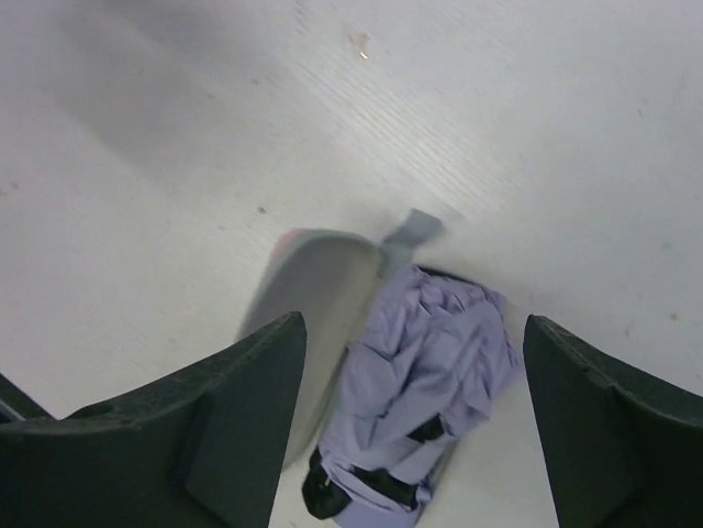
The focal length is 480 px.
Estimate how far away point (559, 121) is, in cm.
30.4
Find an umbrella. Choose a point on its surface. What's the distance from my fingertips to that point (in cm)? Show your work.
Where the fingertips would meet: at (412, 322), depth ≈ 14.9 cm
Umbrella: at (426, 369), depth ≈ 25.9 cm
Forward = object depth − fingertip depth = 25.9 − 14.9 = 11.0 cm
Right of the fingertips ≈ 0.5 cm
Down from the fingertips ≈ 3.9 cm
Total distance = √(forward² + right² + down²) = √(11.0² + 0.5² + 3.9²) = 11.7 cm
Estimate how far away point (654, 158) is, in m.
0.30
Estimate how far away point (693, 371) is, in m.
0.31
